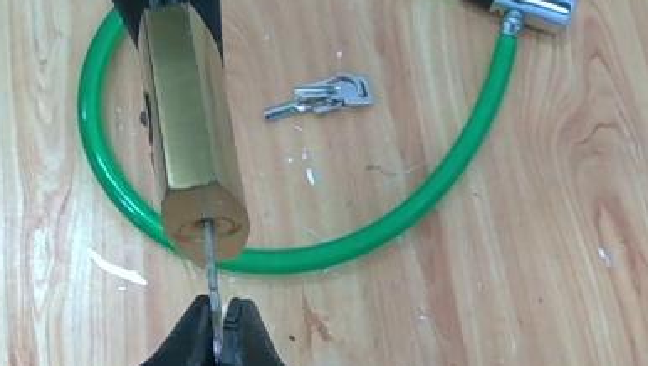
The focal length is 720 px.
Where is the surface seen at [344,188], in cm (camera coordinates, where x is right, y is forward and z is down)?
(1.0, 36.8, 0.3)

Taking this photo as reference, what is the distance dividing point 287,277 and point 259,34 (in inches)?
5.21

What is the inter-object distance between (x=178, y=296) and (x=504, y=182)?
0.571 feet

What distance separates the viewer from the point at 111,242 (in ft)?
1.137

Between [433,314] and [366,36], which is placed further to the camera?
[366,36]

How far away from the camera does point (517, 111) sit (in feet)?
1.285

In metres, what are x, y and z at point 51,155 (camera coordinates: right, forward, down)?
(-0.139, 0.356, -0.014)

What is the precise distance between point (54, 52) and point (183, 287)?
14.4cm

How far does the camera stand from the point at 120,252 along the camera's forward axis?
346 mm

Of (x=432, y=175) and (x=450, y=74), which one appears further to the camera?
(x=450, y=74)

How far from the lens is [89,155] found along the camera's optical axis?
349mm

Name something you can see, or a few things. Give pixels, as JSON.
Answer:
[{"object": "green cable lock", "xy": [306, 252]}, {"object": "small key", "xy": [214, 274]}]

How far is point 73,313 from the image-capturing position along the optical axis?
334 mm

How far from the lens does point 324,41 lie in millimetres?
392

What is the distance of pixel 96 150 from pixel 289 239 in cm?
10.5

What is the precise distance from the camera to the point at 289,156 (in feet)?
1.215

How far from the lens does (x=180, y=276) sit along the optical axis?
1.134 ft

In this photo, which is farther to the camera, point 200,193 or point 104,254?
point 104,254
